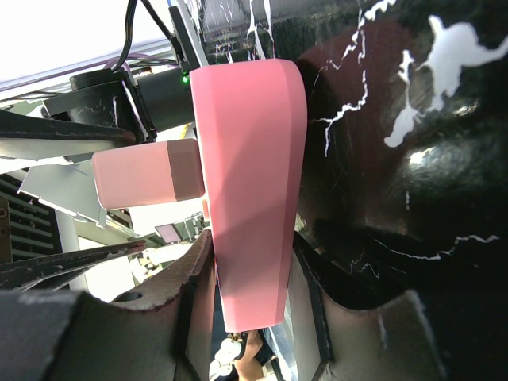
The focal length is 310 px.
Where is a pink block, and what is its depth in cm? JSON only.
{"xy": [249, 103], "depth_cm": 8.1}
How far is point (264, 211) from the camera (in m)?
0.103
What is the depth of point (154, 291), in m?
0.075
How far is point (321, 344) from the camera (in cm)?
6.8
